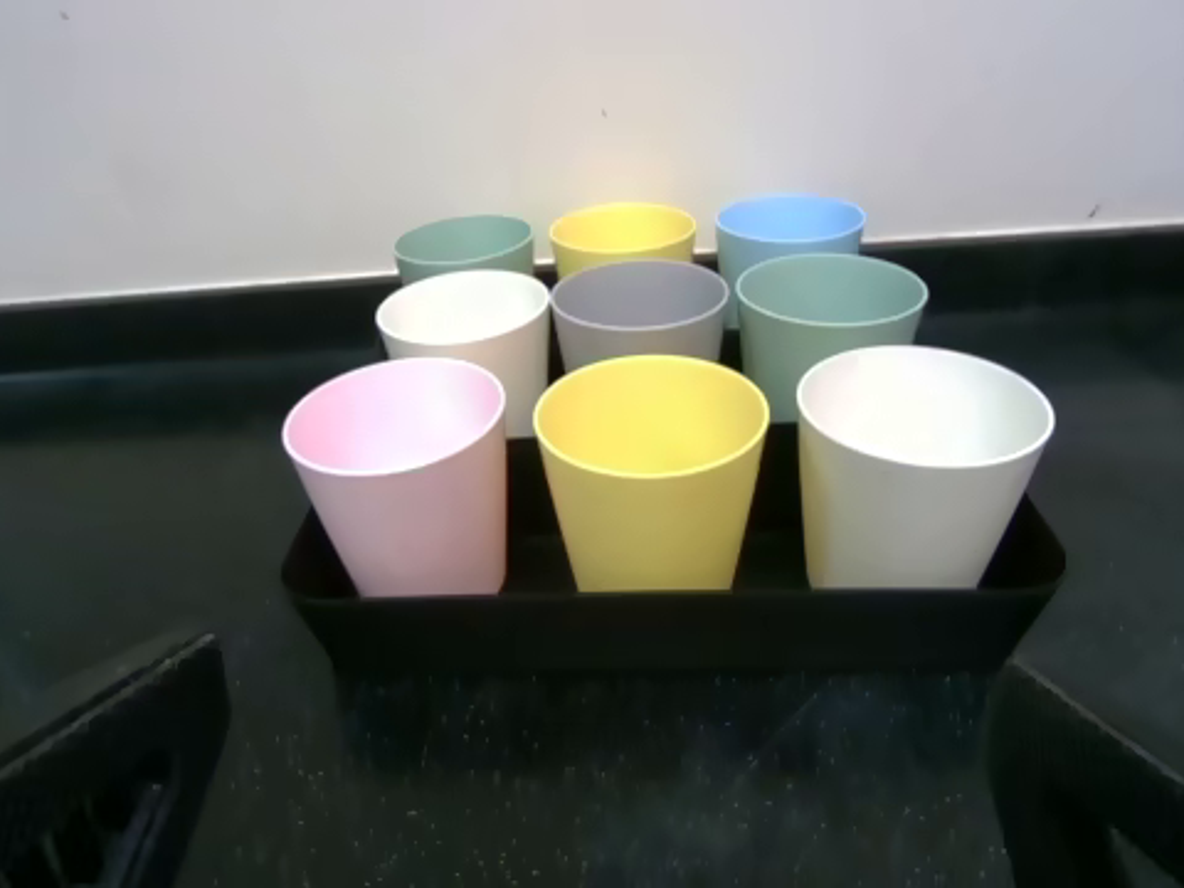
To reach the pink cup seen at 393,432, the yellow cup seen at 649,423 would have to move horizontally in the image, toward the left.
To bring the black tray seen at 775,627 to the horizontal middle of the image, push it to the left.
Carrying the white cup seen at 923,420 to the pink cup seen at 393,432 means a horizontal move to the left in the frame.
